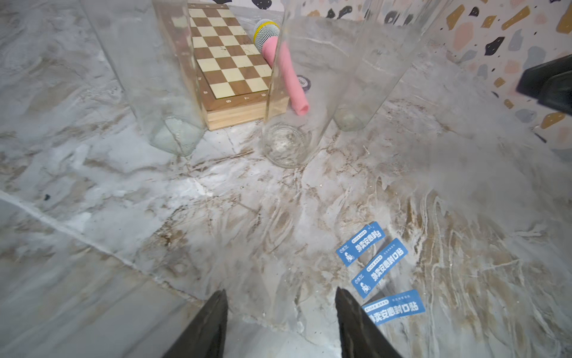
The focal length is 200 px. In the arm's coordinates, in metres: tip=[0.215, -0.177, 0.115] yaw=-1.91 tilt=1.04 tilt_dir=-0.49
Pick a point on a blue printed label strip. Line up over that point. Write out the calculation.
Blue printed label strip: pixel (402, 305)
Where the gripper would land: (253, 308)
Gap right in the image ≈ 0.148 m
Gap up in the image ≈ 0.002 m
Image right, in the arm's axes = (cos(yaw), sin(yaw)) = (cos(-1.91), sin(-1.91)) = (-0.333, -0.943)
Image up, in the arm's axes = (-sin(yaw), cos(yaw)) = (0.943, -0.333)
Move = gap right × image right + gap up × image up = 0.148 × (-0.333, -0.943) + 0.002 × (0.943, -0.333) = (-0.047, -0.140) m
Goal = tip + move = (0.215, -0.177) + (-0.047, -0.140) = (0.168, -0.317) m
Distance to move = √((-0.047)² + (-0.140)²) = 0.148 m
Lined up before moving (within 0.02 m)? 0.148 ≥ 0.02, so no
